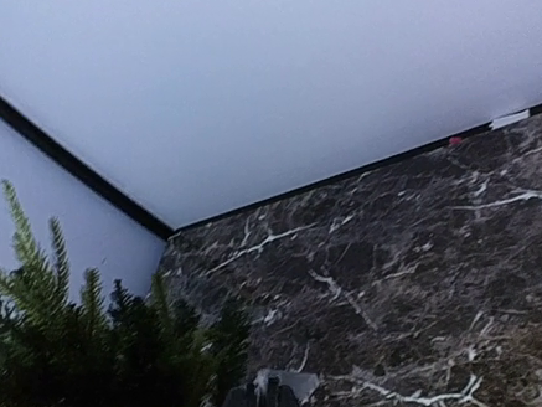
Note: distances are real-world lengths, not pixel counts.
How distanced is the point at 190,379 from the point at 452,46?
0.507 meters

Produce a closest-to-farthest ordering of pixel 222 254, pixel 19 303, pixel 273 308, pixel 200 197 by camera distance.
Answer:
pixel 19 303 → pixel 273 308 → pixel 222 254 → pixel 200 197

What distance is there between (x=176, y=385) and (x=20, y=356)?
0.384 feet

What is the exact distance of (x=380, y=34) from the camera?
1.726 ft

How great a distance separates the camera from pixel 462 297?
1.500 ft

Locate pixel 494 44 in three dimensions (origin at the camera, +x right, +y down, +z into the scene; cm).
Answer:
(30.2, -21.1, 49.0)

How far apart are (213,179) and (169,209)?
19.7cm

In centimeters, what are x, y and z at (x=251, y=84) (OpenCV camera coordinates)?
(-3.1, -18.5, 64.6)

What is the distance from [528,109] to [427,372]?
40.9cm

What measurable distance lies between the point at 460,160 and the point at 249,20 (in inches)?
14.18

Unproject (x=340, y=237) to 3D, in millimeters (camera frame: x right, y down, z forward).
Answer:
(107, 53, 650)

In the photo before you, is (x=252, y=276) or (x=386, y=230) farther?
(x=252, y=276)

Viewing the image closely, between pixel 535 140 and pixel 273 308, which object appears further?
pixel 273 308

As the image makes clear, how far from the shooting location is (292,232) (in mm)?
732

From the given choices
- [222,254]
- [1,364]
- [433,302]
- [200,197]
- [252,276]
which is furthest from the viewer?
[200,197]

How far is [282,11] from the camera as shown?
20.88 inches

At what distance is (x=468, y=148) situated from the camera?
0.574 metres

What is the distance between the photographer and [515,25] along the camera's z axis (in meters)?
0.459

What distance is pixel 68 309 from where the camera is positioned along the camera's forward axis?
29.5 centimetres

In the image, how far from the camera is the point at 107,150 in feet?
2.838

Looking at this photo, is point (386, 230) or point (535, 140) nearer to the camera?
point (535, 140)

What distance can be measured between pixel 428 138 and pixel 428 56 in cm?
15.7

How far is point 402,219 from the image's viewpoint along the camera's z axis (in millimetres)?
587
